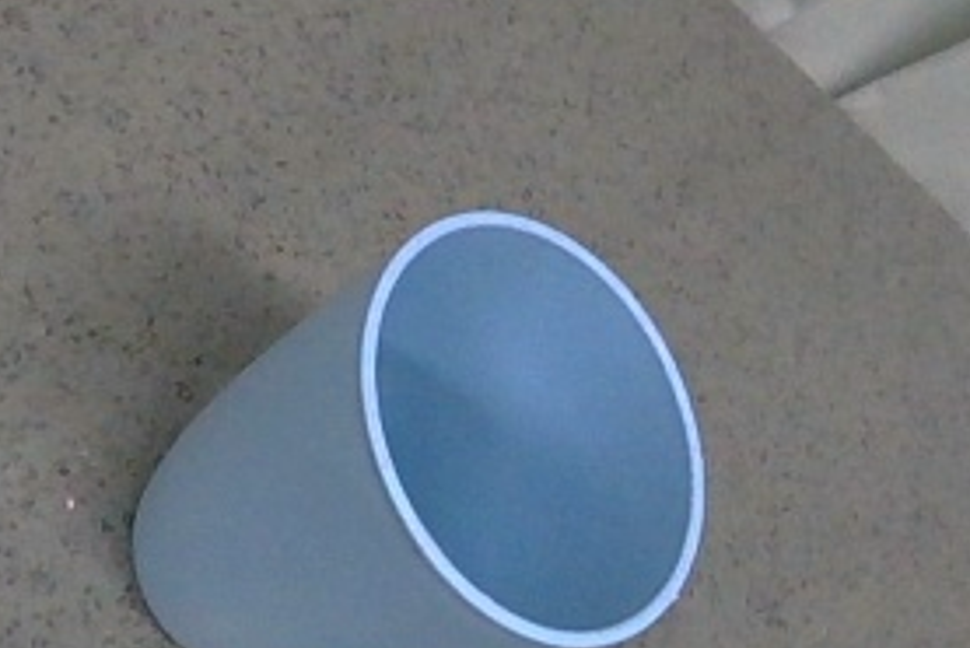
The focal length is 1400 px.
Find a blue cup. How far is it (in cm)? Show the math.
Location: (453, 478)
Edges: (149, 488), (692, 406)
Size in the image = sqrt((692 - 149)^2 + (488 - 406)^2) = 549 px
Real size: about 10.9 cm
Distance from the camera = focal length * real size / size in the image = 1400 * 10.9 / 549 = 27.8 cm
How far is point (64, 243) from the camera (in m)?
0.321
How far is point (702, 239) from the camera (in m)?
0.476
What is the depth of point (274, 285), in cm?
35.4
